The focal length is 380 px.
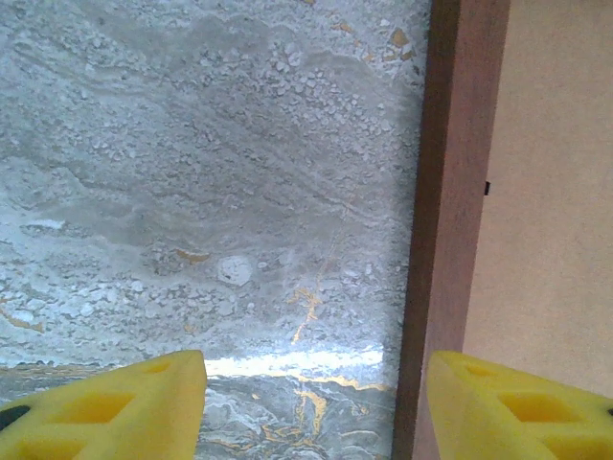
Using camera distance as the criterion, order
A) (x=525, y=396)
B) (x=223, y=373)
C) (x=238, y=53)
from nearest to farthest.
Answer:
(x=525, y=396) → (x=238, y=53) → (x=223, y=373)

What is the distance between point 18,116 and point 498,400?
12.6cm

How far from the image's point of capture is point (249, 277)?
12.0 centimetres

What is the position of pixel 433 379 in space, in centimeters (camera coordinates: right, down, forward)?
(2.9, 3.5, 8.9)

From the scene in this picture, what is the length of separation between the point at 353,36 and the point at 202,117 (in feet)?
0.161

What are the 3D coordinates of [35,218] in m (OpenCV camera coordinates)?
(-0.075, -0.003, 0.102)

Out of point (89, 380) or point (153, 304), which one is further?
point (153, 304)

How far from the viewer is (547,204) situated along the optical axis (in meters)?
0.138

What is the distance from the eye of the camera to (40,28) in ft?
0.297

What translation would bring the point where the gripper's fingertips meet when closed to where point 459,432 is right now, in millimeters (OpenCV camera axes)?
(28, 5, -19)

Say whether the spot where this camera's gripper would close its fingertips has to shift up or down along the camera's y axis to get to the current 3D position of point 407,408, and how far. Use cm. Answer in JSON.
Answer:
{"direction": "down", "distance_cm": 3.1}

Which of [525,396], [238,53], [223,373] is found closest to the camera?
[525,396]

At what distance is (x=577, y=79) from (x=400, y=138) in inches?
2.62

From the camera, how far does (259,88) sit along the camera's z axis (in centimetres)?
10.6

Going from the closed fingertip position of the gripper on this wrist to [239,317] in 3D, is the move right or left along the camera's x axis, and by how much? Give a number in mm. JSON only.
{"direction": "left", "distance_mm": 25}

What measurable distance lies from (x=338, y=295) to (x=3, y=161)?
103 millimetres

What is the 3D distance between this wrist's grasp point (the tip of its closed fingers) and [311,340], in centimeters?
3.9

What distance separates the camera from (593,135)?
0.134 m

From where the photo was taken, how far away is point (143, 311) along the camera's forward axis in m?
0.115

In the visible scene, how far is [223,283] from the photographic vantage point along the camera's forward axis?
11.9 centimetres

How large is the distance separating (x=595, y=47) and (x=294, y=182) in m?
0.111

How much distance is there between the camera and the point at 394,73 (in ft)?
0.370

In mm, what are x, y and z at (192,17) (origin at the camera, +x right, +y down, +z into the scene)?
(-31, -56, 97)

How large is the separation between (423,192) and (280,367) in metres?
0.077

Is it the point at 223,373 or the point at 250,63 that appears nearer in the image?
the point at 250,63

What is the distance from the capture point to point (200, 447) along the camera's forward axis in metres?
0.133

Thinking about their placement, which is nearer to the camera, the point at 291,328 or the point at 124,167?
the point at 124,167
